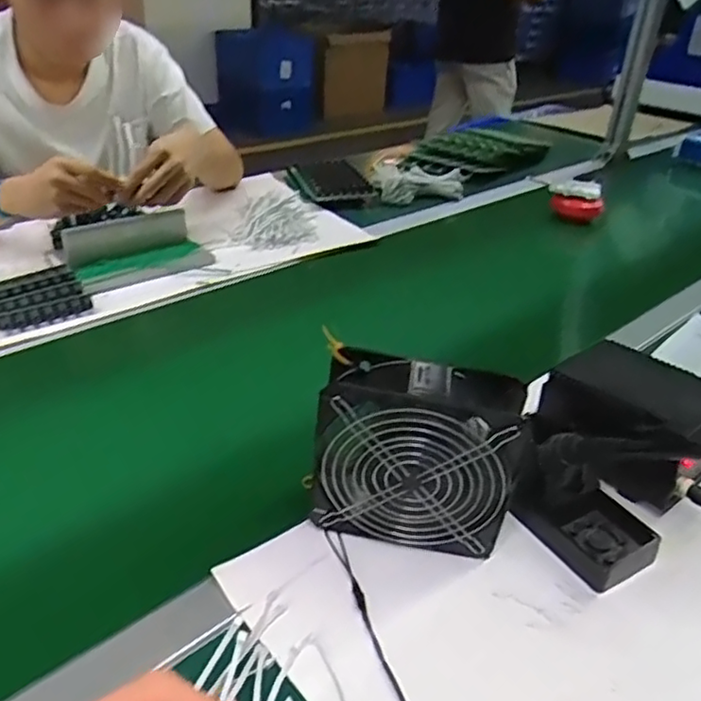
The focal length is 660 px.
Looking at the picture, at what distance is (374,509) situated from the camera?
514mm

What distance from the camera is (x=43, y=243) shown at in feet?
3.20

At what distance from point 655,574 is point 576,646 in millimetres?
93

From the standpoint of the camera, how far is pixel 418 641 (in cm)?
46.0

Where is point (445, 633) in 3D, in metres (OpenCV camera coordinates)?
(0.067, 0.201, 0.467)

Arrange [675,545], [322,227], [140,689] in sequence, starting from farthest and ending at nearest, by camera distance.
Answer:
1. [322,227]
2. [675,545]
3. [140,689]

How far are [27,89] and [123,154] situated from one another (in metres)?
0.29

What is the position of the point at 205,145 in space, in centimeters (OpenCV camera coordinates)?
(-24.7, -35.0, 112.0)

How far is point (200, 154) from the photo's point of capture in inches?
43.88

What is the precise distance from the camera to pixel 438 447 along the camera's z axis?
47.0 centimetres

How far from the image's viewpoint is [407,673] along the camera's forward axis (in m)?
0.45

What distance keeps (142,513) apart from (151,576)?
0.339 ft

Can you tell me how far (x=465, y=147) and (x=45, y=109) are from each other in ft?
2.58

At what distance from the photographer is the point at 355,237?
40.96 inches

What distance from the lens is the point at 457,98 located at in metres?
2.68

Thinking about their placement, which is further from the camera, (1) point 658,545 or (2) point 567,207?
(2) point 567,207

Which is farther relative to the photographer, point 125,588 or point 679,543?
point 125,588

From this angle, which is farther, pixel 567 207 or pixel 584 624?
pixel 567 207

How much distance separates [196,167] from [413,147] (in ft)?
1.67

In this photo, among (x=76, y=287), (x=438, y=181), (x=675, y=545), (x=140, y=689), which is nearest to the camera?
(x=140, y=689)

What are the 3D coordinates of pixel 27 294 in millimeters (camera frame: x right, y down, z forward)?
(-385, -67, 784)

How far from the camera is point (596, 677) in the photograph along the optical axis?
443 mm

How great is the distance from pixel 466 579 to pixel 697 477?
21.9 cm
